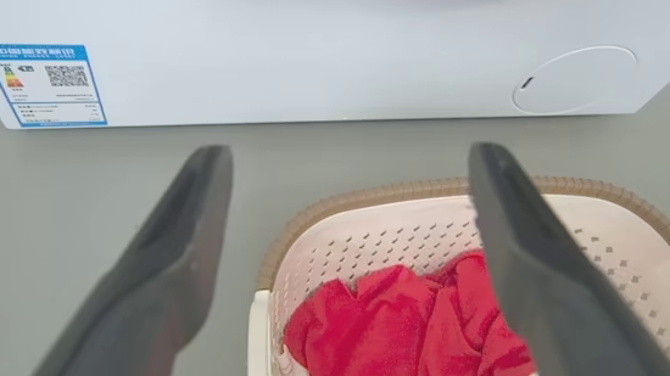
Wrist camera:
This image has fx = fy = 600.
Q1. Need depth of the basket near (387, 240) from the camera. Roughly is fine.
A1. 45 cm.

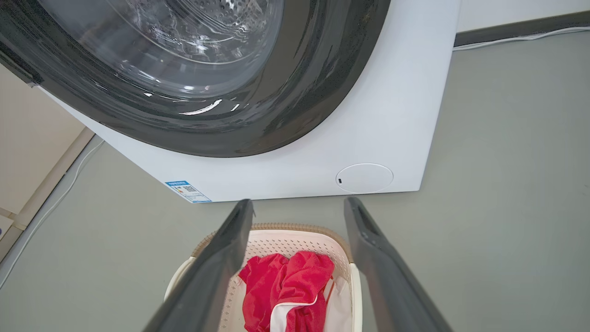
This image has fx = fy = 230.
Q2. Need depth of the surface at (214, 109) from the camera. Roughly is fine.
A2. 36 cm.

